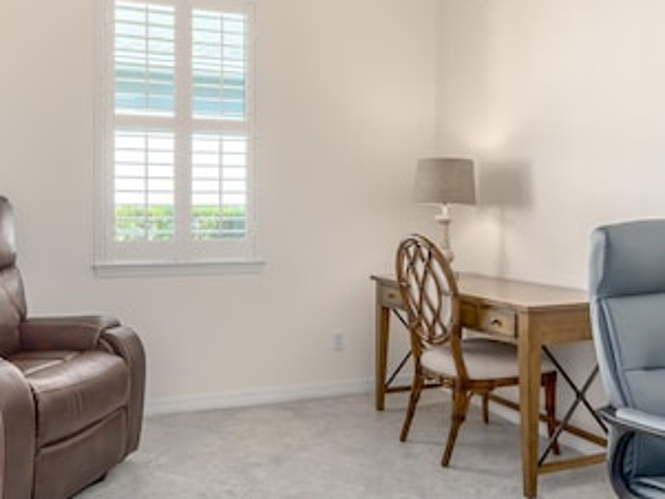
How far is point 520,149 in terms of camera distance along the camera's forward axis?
11.6 feet

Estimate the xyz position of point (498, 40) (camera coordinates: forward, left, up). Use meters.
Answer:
(3.65, -0.87, 1.11)

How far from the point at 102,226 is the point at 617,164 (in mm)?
2414

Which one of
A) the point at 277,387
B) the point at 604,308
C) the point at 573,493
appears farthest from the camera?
the point at 277,387

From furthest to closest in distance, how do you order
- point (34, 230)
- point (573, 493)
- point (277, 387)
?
point (277, 387), point (34, 230), point (573, 493)

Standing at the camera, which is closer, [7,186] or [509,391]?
[7,186]

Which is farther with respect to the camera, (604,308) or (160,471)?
(160,471)

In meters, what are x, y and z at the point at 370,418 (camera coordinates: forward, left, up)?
(3.59, -0.18, -0.88)

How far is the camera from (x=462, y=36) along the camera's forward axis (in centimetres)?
393

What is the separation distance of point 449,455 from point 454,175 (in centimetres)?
140

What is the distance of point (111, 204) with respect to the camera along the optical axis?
3.38 meters

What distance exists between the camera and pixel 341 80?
12.8ft

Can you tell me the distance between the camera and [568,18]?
3.20m

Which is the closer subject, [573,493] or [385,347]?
[573,493]

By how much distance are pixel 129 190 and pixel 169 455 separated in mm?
1335

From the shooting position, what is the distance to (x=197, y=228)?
11.7ft

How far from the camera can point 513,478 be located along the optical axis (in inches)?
113

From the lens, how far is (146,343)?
3.50m

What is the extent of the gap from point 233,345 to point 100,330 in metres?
1.04

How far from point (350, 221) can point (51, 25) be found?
6.30 feet

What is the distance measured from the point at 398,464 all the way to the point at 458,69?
2256mm

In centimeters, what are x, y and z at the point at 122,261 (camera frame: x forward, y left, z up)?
(340, 109, -6)

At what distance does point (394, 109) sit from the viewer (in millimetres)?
4064
